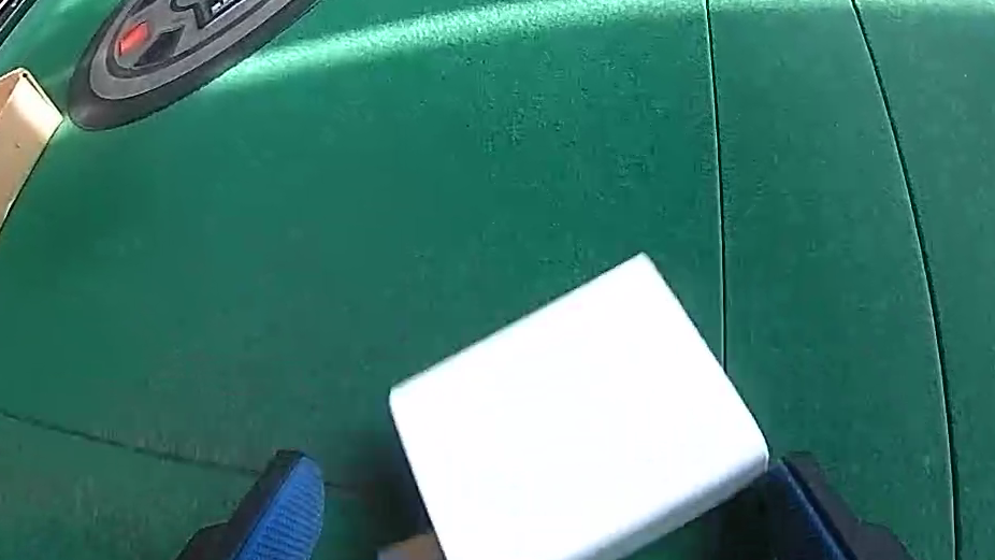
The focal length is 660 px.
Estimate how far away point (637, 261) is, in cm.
12.2
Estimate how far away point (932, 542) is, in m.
0.105
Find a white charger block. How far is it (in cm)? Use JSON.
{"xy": [591, 428], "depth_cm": 10.6}
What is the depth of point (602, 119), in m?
0.181
